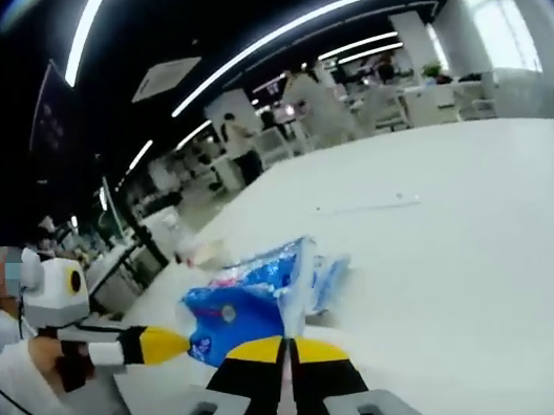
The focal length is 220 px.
distance from camera to pixel x=416, y=155 (millimeters):
549
pixel x=238, y=332 camera depth (millimeters):
148
pixel x=267, y=59 compared to pixel x=344, y=365, nearer:
pixel x=344, y=365
pixel x=410, y=175 camera range (millimeters):
467
